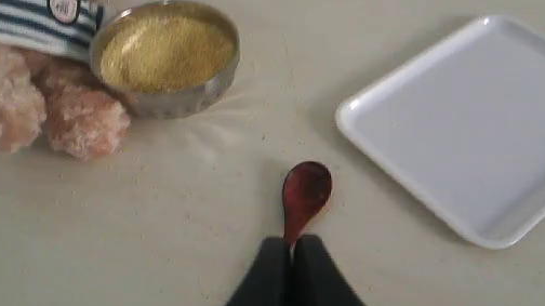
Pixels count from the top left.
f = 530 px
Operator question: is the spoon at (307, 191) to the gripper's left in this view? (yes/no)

No.

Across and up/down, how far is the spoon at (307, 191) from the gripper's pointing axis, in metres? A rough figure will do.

It's 0.02 m to the right and 0.14 m down.

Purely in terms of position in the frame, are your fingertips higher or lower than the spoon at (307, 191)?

In the frame, the fingertips appear lower than the spoon at (307, 191).

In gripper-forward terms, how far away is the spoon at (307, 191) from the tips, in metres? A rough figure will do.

Something like 0.31 m.

